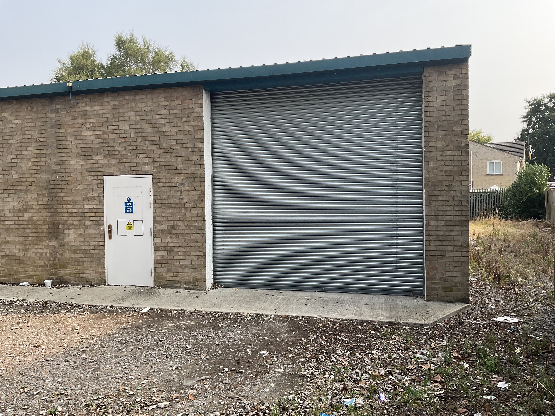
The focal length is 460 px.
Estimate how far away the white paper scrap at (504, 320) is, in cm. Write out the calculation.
Opposite edges: (491, 319), (521, 320)
Physical span ≈ 39.4 cm
Span in pixels = √((521 − 491)² + (320 − 319)²) = 30 px
Depth = focal length × physical span / span in pixels = 460 × 39.4 / 30 = 604.1 cm
